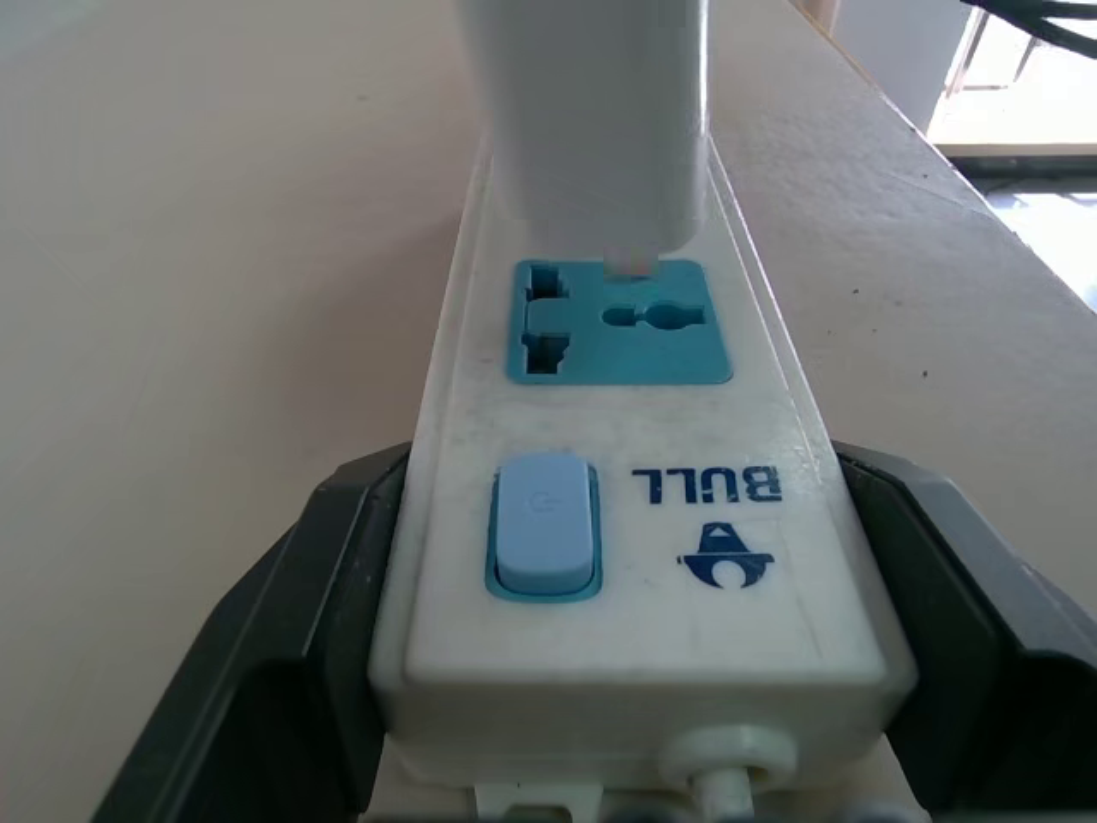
What's the grasp width for the switch? In cm, please. Round it. 1
